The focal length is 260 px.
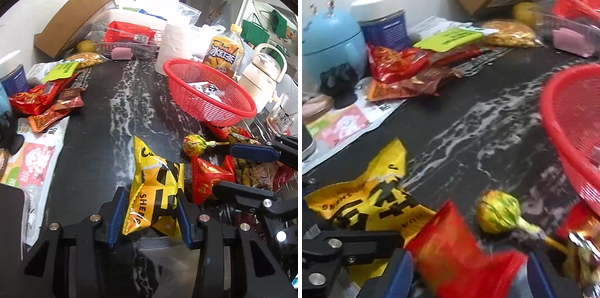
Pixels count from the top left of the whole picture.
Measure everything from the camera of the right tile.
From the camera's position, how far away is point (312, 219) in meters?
0.186

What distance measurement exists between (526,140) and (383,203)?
13.7 centimetres

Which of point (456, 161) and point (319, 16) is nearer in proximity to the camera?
point (456, 161)

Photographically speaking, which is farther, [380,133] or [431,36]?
[431,36]

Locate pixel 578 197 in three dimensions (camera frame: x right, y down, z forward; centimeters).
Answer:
(9.4, 3.4, 17.4)

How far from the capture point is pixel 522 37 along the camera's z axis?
368 millimetres

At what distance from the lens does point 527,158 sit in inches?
8.22

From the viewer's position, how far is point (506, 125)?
0.788ft

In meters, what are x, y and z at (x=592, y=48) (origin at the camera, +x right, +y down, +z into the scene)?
(0.213, -0.164, 0.345)

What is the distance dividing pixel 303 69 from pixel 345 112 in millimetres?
135

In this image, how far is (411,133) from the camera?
24.6 centimetres

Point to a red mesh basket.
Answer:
[561, 133]

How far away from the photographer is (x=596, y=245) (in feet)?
0.380

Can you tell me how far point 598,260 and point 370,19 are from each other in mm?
368

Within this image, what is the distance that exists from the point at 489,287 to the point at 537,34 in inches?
15.48

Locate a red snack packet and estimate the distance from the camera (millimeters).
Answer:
(467, 270), 125 millimeters

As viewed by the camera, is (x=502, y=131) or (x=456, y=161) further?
(x=502, y=131)

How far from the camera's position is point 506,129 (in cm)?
23.8

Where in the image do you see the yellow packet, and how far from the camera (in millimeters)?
[373,201], 146 millimeters

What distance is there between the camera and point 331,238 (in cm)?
11.6
